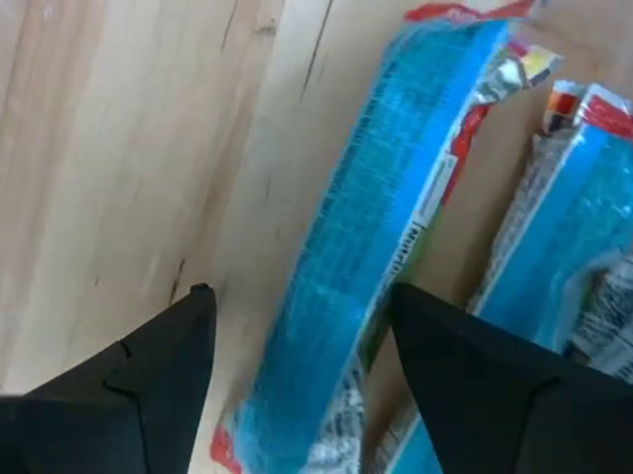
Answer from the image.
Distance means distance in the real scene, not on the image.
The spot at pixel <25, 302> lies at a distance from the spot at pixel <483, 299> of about 11.1 cm.
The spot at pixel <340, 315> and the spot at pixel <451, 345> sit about 2.1 cm from each other.
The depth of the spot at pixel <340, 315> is 8.9 cm.
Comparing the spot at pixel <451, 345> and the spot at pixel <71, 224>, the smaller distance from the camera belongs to the spot at pixel <451, 345>.
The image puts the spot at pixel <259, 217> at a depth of 11.0 cm.
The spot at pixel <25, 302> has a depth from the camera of 10.3 cm.
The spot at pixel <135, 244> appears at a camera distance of 10.6 cm.
